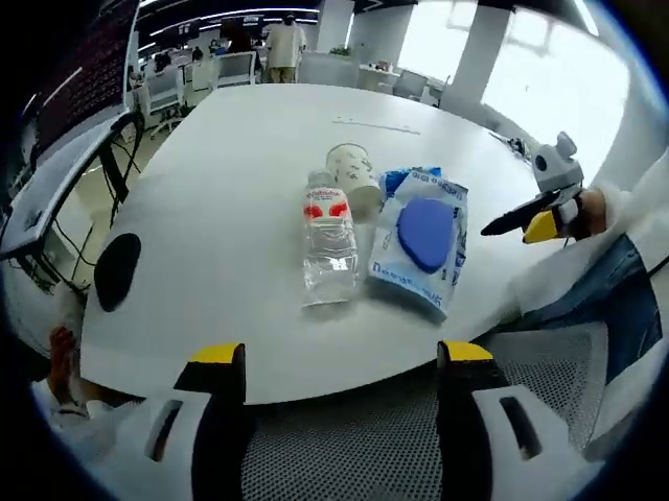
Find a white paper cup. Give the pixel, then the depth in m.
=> column 356, row 176, 0.270 meters
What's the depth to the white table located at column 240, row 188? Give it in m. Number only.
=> 0.301
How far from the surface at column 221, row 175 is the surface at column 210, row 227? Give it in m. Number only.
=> 0.118
